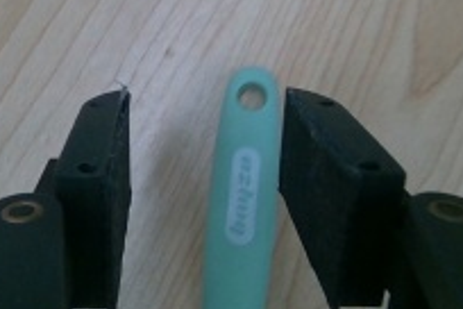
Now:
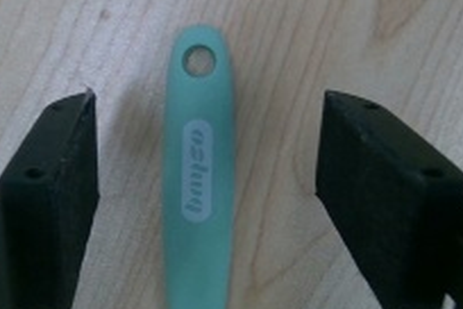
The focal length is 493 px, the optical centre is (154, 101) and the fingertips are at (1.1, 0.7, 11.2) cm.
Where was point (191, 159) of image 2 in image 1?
[238, 185]
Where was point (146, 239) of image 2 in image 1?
[185, 264]
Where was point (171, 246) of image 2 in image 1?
[212, 266]
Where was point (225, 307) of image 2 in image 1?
out of view
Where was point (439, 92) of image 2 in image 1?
out of view
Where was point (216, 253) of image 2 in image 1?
[255, 278]
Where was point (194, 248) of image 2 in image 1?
[233, 270]
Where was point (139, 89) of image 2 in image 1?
[194, 120]
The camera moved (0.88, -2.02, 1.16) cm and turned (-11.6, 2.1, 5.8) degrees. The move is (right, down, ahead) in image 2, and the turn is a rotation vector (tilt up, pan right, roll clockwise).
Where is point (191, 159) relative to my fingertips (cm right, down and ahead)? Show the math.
Same point in image 1: (238, 185)
Lens distortion: small
With the camera's turn undone = (238, 185) rotated by (11.6, -2.1, -5.8) degrees = (221, 77)
Parallax in y = 77 - 159 = -82 px
Pixels from centre = 77 - 101 = -24 px
Depth = (focal length * move down - pixels from centre * move ahead) / parallax = (493 * (-2.02) - (-24) * 1.16) / (-82) = (-995.86 - (-27.84)) / (-82) = -968.02 / (-82) = 11.8 cm
Right of the camera = (x - centre x) * depth / focal length = (191 - 154) * 11.8 / 493 = 0.9 cm
Down from the camera = (y - centre y) * depth / focal length = (159 - 101) * 11.8 / 493 = 1.4 cm
From the fingertips = (right, down, depth) - fingertips = (0.9, 1.4, 11.8) - (1.1, 0.7, 11.2) = (-0.2, 0.7, 0.6) cm
Between the fingers? yes
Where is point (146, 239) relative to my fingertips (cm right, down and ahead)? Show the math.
Same point in image 1: (185, 264)
Lens distortion: small
With the camera's turn undone = (185, 264) rotated by (11.6, -2.1, -5.8) degrees = (177, 156)
Parallax in y = 156 - 239 = -83 px
Pixels from centre = 156 - 101 = 55 px
Depth = (focal length * move down - pixels from centre * move ahead) / parallax = (493 * (-2.02) - 55 * 1.16) / (-83) = (-995.86 - 63.8) / (-83) = -1059.66 / (-83) = 12.8 cm
Right of the camera = (x - centre x) * depth / focal length = (146 - 154) * 12.8 / 493 = -0.2 cm
Down from the camera = (y - centre y) * depth / focal length = (239 - 101) * 12.8 / 493 = 3.6 cm
From the fingertips = (right, down, depth) - fingertips = (-0.2, 3.6, 12.8) - (1.1, 0.7, 11.2) = (-1.3, 2.9, 1.6) cm
Between the fingers? no
